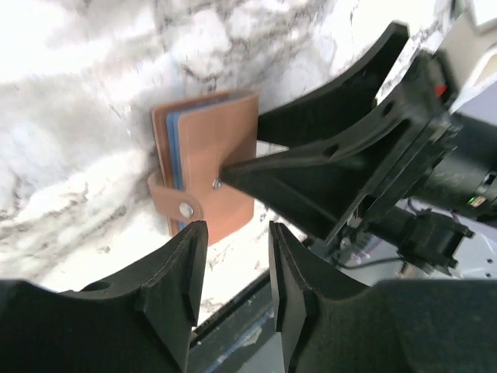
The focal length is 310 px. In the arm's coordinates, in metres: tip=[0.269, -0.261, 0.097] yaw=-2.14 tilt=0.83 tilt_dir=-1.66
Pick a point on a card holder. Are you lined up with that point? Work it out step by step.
Card holder: pixel (206, 134)
Where the gripper would land if it went straight down: (188, 196)
Offset right in the image ~ 0.024 m
Offset up in the image ~ 0.028 m
Image right, in the arm's axes = (cos(yaw), sin(yaw)) = (cos(-2.14), sin(-2.14)) = (-0.539, -0.842)
Image up, in the arm's axes = (-sin(yaw), cos(yaw)) = (0.842, -0.539)
Move = offset right * image right + offset up * image up = 0.024 * (-0.539, -0.842) + 0.028 * (0.842, -0.539) = (0.011, -0.035) m
New position = tip + move = (0.269, -0.261) + (0.011, -0.035) = (0.280, -0.296) m
Length of the move = sqrt(0.011**2 + (-0.035)**2) = 0.037 m
Lined up (within 0.02 m)? 0.037 >= 0.02, so no
